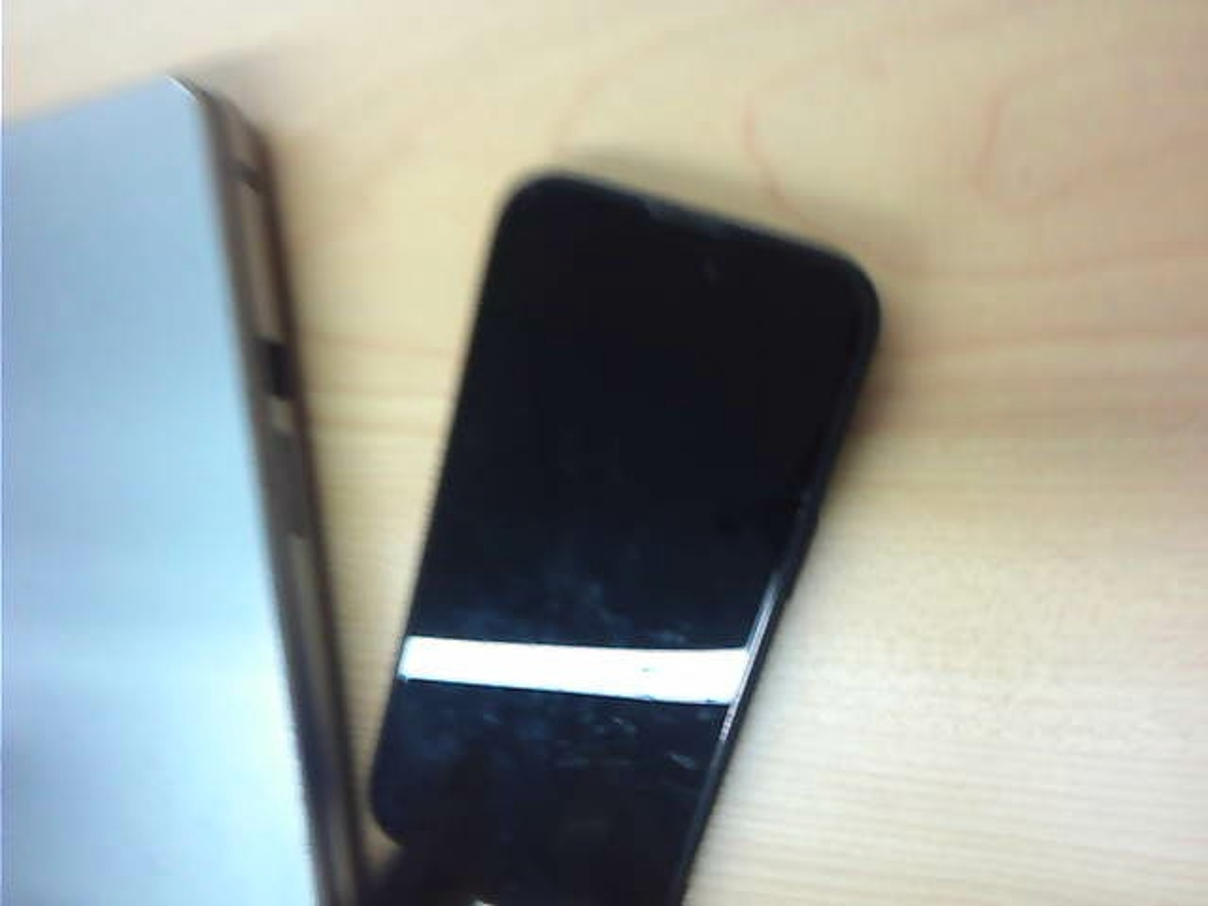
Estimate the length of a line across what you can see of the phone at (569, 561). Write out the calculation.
Real size ≈ 8.1 cm
Edges: (429, 529), (782, 611)
Apparent size = √((782 - 429)² + (611 - 529)²) = 362 px
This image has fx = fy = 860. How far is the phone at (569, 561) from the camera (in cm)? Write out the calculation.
Depth = focal length × real size / apparent size = 860 × 8.1 / 362 = 19.2 cm
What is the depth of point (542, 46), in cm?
18.2
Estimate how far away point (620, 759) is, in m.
0.187
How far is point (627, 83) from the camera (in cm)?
17.6
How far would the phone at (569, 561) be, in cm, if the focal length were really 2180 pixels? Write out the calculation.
Depth = focal length × real size / apparent size = 2180 × 8.1 / 362 = 48.8 cm
